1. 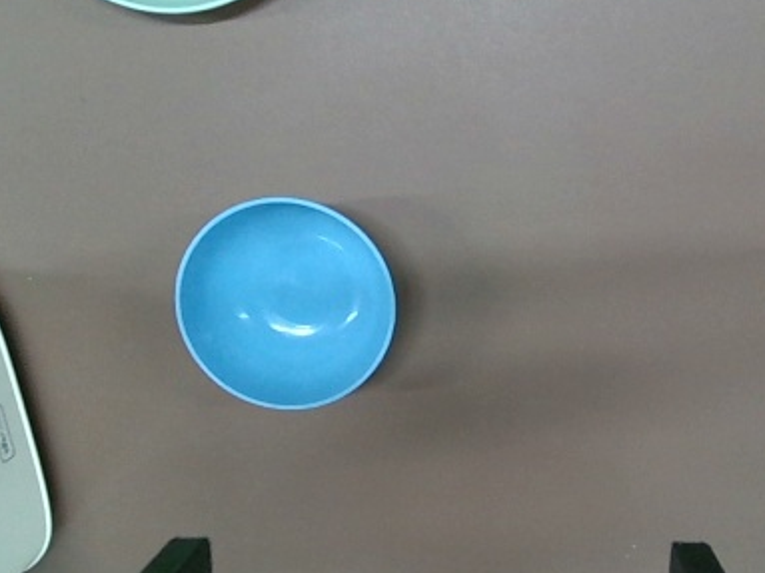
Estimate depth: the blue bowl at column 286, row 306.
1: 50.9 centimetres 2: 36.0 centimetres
1
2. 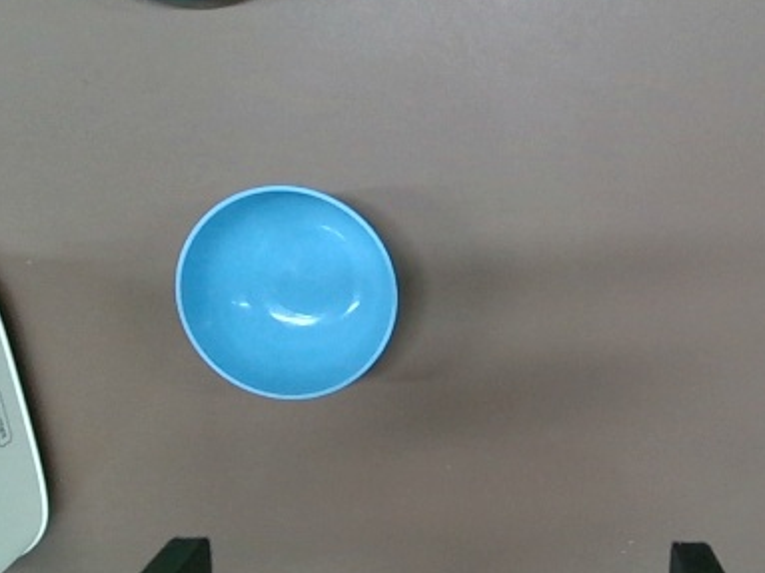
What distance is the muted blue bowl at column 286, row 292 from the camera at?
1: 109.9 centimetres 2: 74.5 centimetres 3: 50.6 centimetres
3
